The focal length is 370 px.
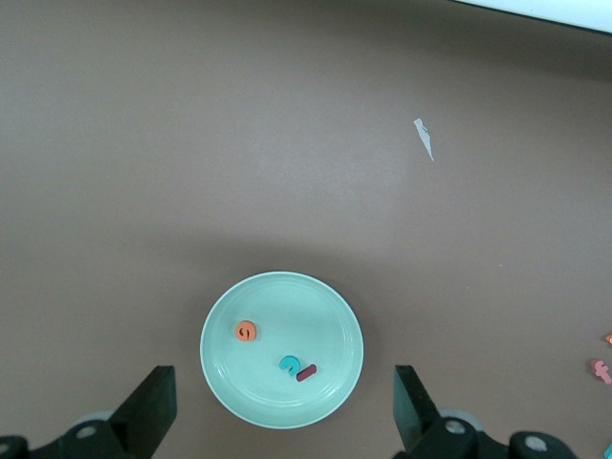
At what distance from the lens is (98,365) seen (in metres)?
0.473

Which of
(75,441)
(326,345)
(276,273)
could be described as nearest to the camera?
(75,441)

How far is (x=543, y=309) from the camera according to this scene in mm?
471

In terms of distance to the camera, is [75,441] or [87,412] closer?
[75,441]

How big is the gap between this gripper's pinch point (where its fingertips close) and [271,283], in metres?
0.292

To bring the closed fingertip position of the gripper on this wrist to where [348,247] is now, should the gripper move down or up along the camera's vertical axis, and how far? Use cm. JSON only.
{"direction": "up", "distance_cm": 4.5}

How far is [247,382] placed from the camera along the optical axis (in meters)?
0.468

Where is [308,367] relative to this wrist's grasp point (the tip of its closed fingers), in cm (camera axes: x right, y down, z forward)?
(1.0, 10.7, 30.2)

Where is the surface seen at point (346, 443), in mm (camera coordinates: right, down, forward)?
(50, 276, 484)

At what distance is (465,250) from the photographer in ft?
1.524

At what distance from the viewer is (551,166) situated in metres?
0.457

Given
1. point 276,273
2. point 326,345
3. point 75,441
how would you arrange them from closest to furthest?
point 75,441 → point 276,273 → point 326,345

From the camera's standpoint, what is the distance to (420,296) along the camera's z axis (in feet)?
1.540

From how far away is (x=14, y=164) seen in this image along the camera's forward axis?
452mm

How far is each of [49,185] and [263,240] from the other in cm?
27.4

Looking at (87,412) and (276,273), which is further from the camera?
(87,412)

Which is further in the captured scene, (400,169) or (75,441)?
(400,169)

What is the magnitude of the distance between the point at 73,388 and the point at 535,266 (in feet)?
2.017

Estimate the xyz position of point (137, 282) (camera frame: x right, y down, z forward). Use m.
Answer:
(-0.217, 0.062, 0.465)

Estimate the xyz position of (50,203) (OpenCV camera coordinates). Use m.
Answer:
(-0.321, -0.038, 0.456)

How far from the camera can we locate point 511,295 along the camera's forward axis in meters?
0.470

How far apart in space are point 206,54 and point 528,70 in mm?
391

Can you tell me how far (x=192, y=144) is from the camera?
45.2 cm

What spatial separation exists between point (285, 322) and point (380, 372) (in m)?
0.139

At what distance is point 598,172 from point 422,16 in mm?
291

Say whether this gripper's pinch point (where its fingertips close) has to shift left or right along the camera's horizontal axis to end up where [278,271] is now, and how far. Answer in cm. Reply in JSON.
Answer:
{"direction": "left", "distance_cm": 2.7}

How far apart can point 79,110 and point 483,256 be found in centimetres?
53.1
